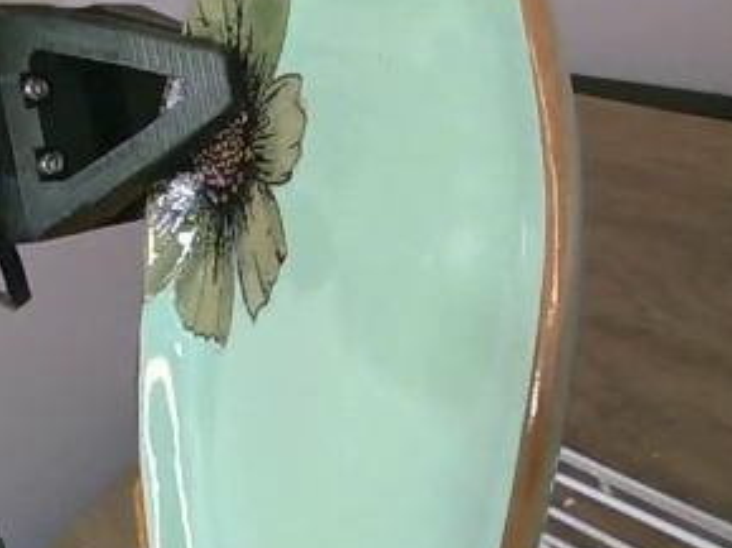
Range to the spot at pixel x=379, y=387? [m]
0.171
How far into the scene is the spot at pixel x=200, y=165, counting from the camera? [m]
0.260
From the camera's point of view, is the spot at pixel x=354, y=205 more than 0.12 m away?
yes
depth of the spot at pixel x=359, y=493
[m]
0.174
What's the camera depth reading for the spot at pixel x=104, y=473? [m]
0.863
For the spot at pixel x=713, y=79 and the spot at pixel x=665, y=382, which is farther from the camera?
spot at pixel x=713, y=79
